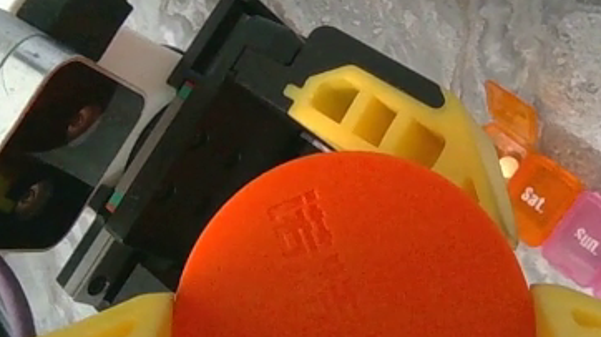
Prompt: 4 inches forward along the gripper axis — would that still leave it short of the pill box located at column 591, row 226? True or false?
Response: true

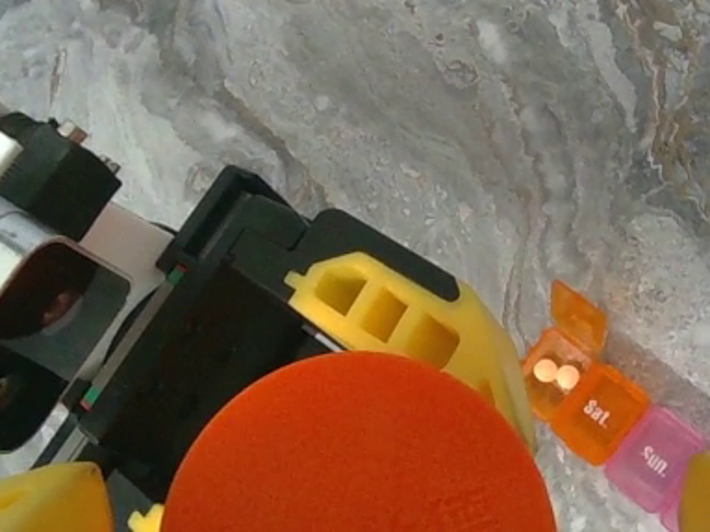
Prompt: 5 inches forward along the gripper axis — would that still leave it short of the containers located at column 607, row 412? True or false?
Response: true

